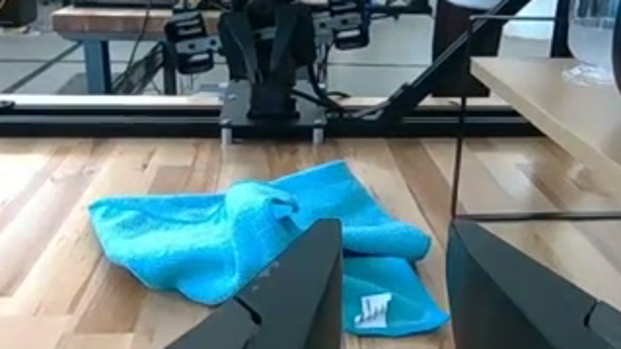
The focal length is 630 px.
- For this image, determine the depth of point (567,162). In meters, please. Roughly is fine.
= 0.71
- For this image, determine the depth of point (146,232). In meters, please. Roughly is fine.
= 0.50
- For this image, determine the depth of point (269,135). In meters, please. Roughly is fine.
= 0.77
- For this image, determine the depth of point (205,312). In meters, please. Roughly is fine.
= 0.44
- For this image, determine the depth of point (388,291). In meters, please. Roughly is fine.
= 0.44
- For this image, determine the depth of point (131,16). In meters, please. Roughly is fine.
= 1.78
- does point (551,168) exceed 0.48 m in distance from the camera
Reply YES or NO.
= YES
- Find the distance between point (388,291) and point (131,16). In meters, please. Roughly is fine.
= 1.54
